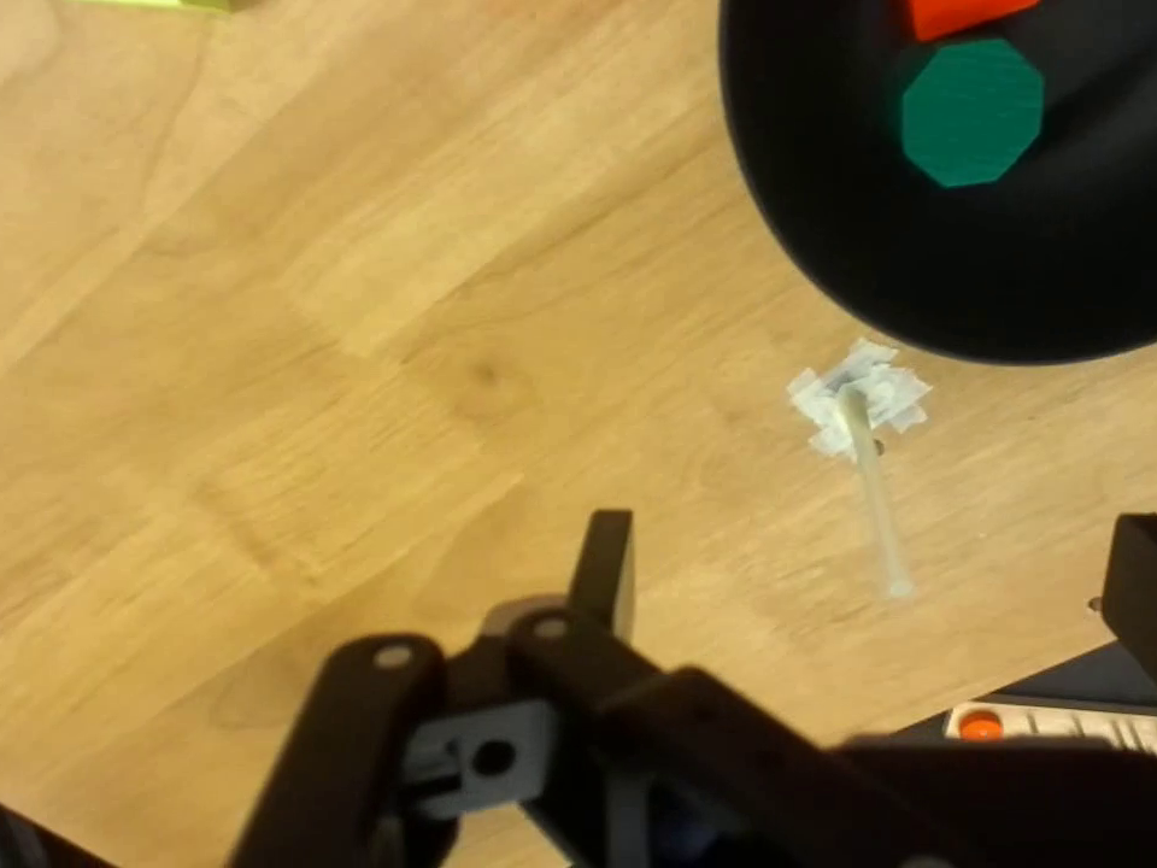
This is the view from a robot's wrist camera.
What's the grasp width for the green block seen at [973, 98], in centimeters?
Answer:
3.7
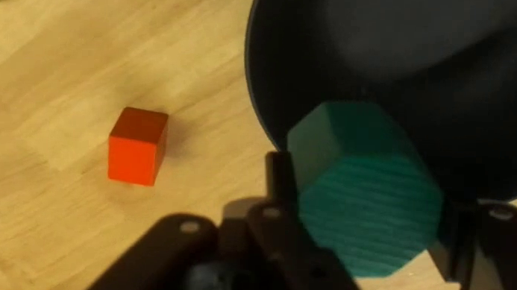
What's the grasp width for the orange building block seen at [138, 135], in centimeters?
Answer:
3.1
